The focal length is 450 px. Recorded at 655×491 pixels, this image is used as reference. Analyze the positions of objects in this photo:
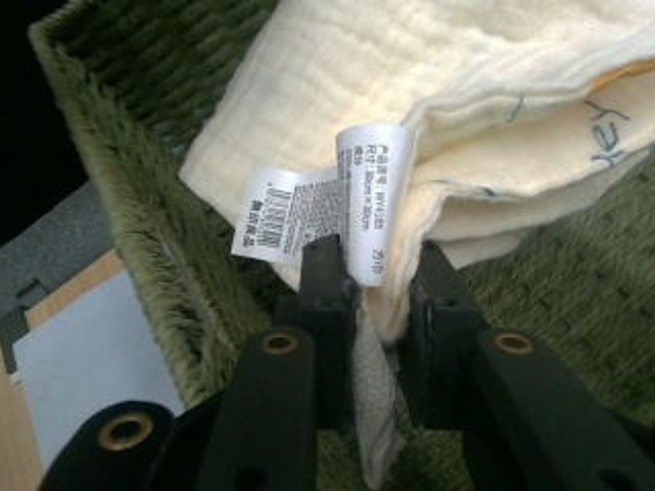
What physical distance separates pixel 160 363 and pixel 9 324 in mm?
141

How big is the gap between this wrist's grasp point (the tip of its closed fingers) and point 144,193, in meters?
0.099

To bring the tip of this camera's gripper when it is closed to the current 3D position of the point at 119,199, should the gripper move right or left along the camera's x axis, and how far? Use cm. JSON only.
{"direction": "left", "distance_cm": 7.3}

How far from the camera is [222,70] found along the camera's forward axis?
25.2cm

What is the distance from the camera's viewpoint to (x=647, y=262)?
188 mm

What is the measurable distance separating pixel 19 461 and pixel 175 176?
0.604 ft

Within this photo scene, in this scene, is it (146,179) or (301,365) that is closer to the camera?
(301,365)

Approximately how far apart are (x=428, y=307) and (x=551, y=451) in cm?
3.4

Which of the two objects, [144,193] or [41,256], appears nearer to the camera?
[144,193]

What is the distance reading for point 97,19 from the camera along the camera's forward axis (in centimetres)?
20.5

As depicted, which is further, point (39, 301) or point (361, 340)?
point (39, 301)

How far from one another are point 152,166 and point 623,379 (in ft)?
0.735

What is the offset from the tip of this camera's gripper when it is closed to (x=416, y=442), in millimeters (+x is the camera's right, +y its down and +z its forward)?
(27, 71, 67)

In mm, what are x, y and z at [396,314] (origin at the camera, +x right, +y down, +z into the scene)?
(14, 14, 91)

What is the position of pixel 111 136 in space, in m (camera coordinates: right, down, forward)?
(-0.088, -0.045, 0.181)

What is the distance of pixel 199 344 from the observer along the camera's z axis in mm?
108

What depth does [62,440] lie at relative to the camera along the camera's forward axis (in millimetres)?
236

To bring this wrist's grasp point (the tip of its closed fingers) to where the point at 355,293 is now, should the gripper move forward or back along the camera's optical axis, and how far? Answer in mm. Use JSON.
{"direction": "back", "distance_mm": 24}

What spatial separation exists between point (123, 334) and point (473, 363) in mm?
228

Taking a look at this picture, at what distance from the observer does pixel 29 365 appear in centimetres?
26.5

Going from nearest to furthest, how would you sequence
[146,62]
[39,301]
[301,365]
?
[301,365] < [146,62] < [39,301]

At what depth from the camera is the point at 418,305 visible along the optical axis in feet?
0.272

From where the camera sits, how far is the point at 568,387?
0.060 m

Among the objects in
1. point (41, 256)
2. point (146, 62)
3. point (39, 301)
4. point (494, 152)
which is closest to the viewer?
point (494, 152)

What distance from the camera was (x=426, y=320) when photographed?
0.079 metres

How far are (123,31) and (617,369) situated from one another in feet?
0.871

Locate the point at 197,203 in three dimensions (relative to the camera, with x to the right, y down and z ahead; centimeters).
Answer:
(-7.4, -2.4, 25.4)
